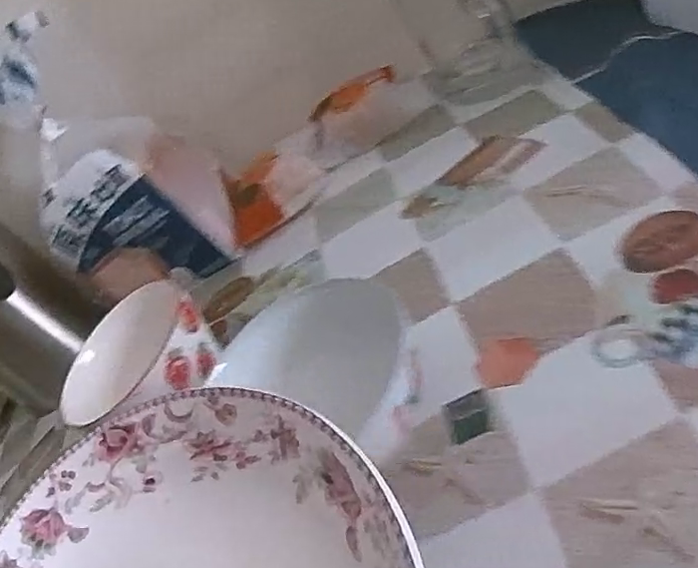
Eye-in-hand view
So how far away from us is the point at (363, 100) in this picture, in inches?
=> Maybe 19.7 inches.
i need the depth for the point at (604, 187)
Measure in inches.
=> 12.9 inches or so.
Estimate the camera's range to the point at (476, 165). Measure in inches.
=> Approximately 16.2 inches.
Say the depth of the point at (146, 15). Measure in inches.
=> The camera is 20.3 inches from the point at (146, 15).
i need the depth for the point at (251, 74)
Measure in inches.
=> Its depth is about 22.3 inches.
Less than 11 inches between the lens and the point at (373, 525)?
=> yep
From this vantage point, how far off is the point at (130, 551), in inches?
=> That's 6.9 inches.
If you stretched a string from the point at (373, 525) straight to the point at (604, 187), how long would it be, in inches?
=> Roughly 10.5 inches.
